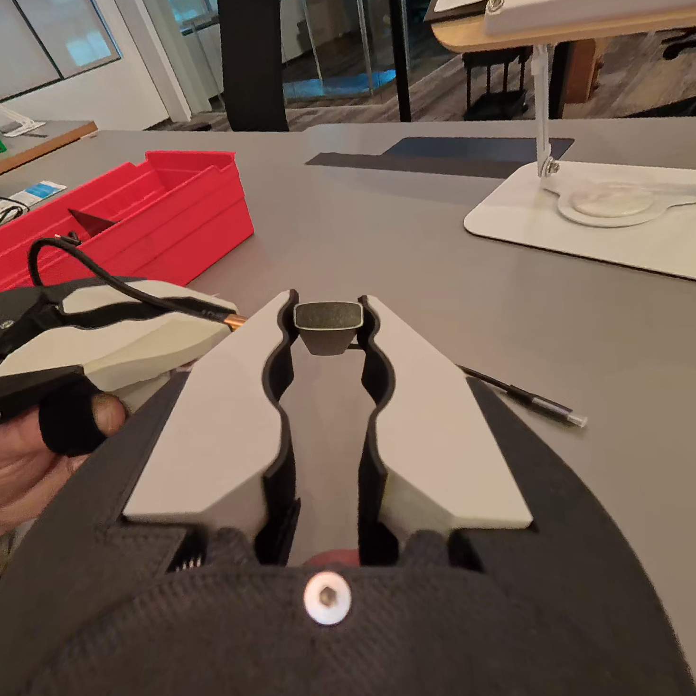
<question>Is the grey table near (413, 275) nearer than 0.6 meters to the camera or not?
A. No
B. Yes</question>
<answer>B</answer>
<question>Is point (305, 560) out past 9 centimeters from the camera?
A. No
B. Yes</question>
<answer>B</answer>
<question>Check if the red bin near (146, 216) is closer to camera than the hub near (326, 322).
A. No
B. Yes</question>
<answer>A</answer>
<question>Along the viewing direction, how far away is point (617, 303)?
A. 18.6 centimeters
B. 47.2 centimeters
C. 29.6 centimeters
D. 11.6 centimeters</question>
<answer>C</answer>
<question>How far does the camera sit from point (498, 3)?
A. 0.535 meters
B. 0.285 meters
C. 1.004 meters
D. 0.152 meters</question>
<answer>B</answer>
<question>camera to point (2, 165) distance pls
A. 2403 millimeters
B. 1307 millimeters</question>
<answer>B</answer>
